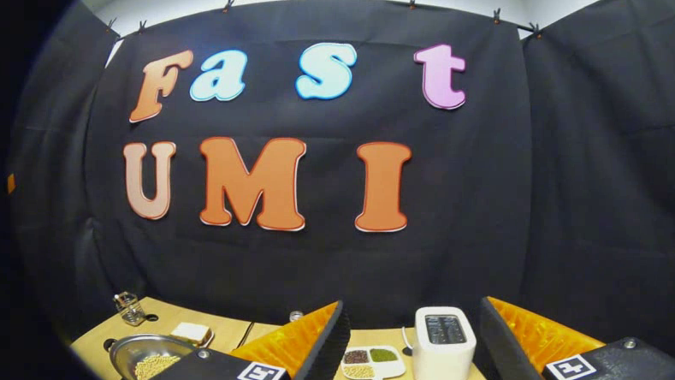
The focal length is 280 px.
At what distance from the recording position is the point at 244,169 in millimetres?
813

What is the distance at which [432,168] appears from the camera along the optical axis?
32.21 inches

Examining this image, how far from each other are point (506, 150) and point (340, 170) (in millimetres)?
568

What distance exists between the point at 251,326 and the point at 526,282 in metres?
0.933

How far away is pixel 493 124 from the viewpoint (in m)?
0.805

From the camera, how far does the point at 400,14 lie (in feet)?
2.702

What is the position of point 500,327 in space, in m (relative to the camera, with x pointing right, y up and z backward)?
(0.069, -0.073, -0.094)

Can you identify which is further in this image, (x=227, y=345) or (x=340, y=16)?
(x=340, y=16)

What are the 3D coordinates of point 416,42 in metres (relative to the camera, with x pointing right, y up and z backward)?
(0.245, 0.597, -0.813)

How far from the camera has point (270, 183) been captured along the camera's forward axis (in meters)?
0.809

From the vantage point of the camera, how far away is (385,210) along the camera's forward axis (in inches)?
32.22

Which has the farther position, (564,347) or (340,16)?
(340,16)

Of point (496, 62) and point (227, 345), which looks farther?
point (496, 62)

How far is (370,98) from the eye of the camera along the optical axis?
0.809 m

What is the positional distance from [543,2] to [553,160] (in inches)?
44.68

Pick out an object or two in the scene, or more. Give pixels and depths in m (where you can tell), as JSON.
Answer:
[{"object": "pot", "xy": [150, 357]}, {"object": "black cloth wall", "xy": [630, 169], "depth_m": 0.402}]

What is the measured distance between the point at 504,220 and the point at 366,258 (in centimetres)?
48.6

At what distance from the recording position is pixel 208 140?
82.6 cm
